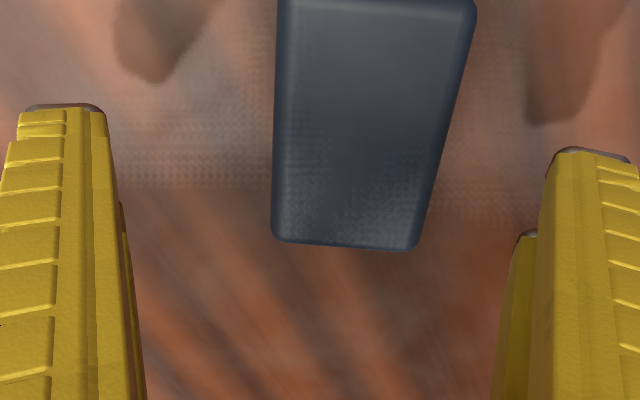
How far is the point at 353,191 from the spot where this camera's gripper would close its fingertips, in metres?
0.009

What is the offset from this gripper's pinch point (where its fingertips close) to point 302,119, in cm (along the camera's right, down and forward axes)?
(-0.7, -1.9, -1.0)

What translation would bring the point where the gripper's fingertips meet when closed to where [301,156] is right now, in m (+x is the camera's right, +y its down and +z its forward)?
(-0.008, -0.009, -0.003)

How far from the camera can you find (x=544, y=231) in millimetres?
114

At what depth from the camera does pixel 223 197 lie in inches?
7.66

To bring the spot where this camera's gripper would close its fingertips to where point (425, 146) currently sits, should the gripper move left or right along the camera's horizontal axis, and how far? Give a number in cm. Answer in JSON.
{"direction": "right", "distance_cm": 2.8}

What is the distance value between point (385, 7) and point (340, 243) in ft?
0.250

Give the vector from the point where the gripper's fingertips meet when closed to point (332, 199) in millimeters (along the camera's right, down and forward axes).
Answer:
(1, 3, 6)

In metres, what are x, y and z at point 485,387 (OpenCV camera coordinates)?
(0.089, 0.101, 0.262)

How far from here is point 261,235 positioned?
20.5 cm

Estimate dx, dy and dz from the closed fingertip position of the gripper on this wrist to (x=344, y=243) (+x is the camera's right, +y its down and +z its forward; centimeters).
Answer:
(0.6, 1.8, 1.6)

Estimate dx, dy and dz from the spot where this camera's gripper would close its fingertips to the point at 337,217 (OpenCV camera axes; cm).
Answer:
(0.3, 0.9, 1.0)

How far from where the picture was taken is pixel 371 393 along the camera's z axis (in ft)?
0.876

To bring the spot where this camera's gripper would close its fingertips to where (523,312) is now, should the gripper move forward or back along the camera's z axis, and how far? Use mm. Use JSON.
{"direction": "back", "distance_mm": 22}

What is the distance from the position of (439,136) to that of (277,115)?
47mm

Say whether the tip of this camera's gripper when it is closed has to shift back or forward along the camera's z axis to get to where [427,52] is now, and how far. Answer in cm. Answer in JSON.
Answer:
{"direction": "back", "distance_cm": 2.1}

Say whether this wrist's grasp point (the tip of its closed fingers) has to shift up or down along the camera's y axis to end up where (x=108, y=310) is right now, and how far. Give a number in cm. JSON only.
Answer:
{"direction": "down", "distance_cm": 2.1}

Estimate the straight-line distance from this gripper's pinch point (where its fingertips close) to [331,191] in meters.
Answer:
0.004

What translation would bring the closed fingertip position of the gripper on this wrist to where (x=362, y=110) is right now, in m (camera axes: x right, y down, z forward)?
(0.009, -0.021, -0.012)

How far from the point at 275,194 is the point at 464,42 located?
7.1 cm
